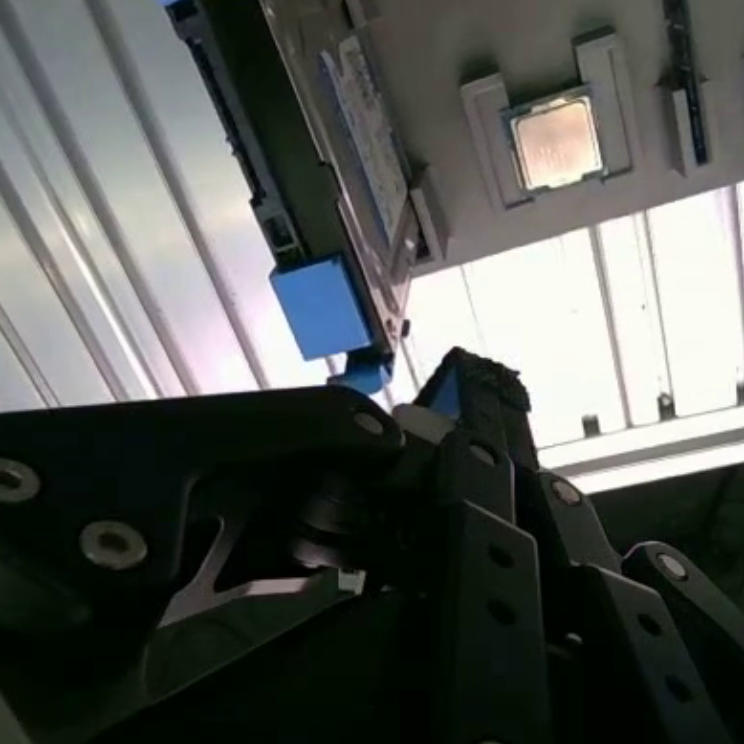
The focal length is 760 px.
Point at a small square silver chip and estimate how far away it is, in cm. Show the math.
Location: (557, 142)
Endpoints: (516, 151), (595, 134)
Size in the image = √((595 − 516)² + (151 − 134)²) = 81 px
Actual size ≈ 3.3 cm
Depth = focal length × actual size / size in the image = 760 × 3.3 / 81 = 31.0 cm
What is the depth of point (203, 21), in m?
0.175
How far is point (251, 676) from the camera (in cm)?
7.2
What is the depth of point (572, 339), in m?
0.381
